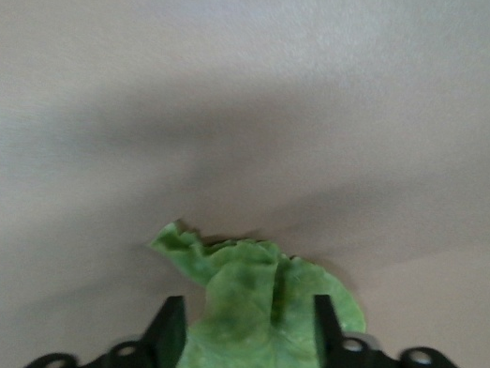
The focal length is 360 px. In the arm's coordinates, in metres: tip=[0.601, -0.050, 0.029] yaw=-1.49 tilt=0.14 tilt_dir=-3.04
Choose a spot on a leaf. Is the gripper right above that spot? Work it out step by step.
Leaf: at (250, 341)
Spot straight below the gripper: (249, 310)
Error right in the image ≈ 0.001 m
Error up in the image ≈ -0.007 m
Image right, in the arm's axes = (cos(yaw), sin(yaw)) = (cos(-1.49), sin(-1.49)) = (0.081, -0.997)
Image up, in the arm's axes = (-sin(yaw), cos(yaw)) = (0.997, 0.081)
Move = error right × image right + error up × image up = 0.001 × (0.081, -0.997) + (-0.007) × (0.997, 0.081) = (-0.007, -0.002) m
New position = tip + move = (0.601, -0.050) + (-0.007, -0.002) = (0.594, -0.052) m
Length of the move = √((-0.007)² + (-0.002)²) = 0.007 m
Lined up (within 0.02 m)? 0.007 < 0.02, so yes
